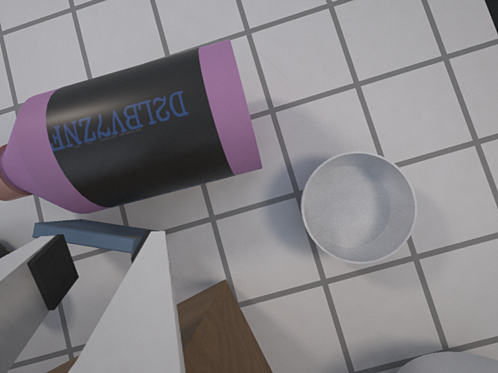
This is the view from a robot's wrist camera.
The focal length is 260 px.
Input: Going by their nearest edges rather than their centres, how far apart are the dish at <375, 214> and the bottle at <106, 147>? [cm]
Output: 2.6 cm
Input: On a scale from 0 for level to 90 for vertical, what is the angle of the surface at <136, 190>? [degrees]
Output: 66 degrees
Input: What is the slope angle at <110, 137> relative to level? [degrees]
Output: 17 degrees
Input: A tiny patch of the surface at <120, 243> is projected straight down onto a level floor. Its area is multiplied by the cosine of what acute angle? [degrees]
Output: 0 degrees
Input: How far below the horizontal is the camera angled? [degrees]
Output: 84 degrees
